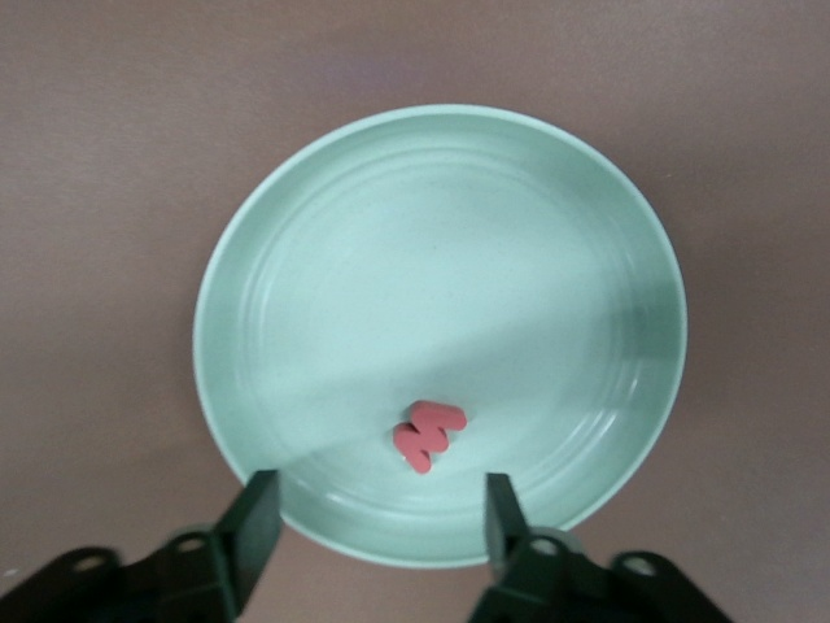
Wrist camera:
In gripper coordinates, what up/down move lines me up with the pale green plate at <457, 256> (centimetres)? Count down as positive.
-7.8
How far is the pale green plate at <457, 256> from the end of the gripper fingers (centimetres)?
10.0
